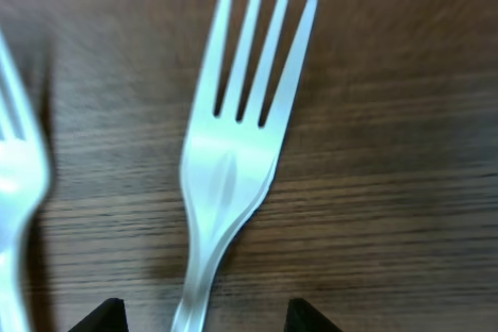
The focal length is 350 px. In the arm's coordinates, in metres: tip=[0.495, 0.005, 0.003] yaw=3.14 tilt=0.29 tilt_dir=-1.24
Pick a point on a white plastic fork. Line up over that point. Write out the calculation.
White plastic fork: pixel (231, 149)
Going straight down, the gripper lands at: (211, 289)
Gap right in the image ≈ 0.005 m
Gap up in the image ≈ 0.045 m
Image right, in the arm's axes = (cos(yaw), sin(yaw)) = (cos(3.14), sin(3.14)) = (-1.000, 0.002)
Image up, in the arm's axes = (-sin(yaw), cos(yaw)) = (-0.002, -1.000)
Move = gap right · image right + gap up · image up = 0.005 · (-1.000, 0.002) + 0.045 · (-0.002, -1.000) = (-0.005, -0.045) m
Target = tip + move = (0.495, 0.005) + (-0.005, -0.045) = (0.490, -0.040) m
Distance to move = √((-0.005)² + (-0.045)²) = 0.045 m
Lined up before moving (within 0.02 m)? 0.045 ≥ 0.02, so no
